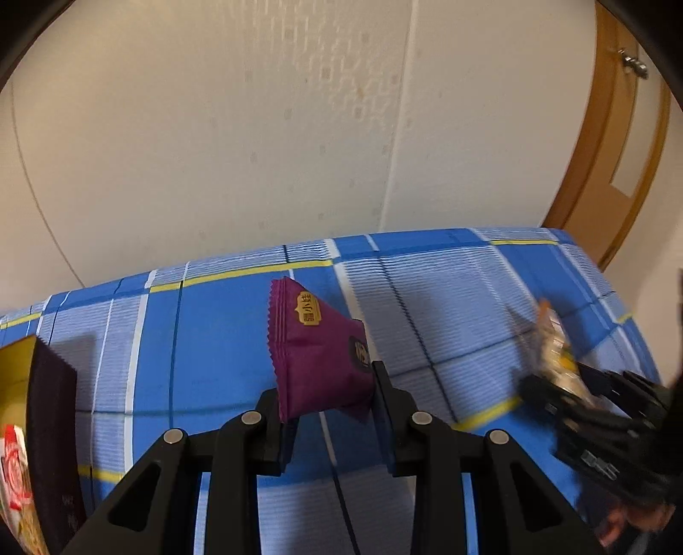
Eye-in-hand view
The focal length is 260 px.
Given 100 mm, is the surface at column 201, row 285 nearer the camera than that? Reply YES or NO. NO.
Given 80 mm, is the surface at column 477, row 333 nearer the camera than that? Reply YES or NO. NO.
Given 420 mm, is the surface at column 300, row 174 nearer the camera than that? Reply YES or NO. YES.
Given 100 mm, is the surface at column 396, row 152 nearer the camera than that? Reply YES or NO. NO.
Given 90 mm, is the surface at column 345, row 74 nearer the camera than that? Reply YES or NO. NO.
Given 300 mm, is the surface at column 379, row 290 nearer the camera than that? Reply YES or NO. YES.
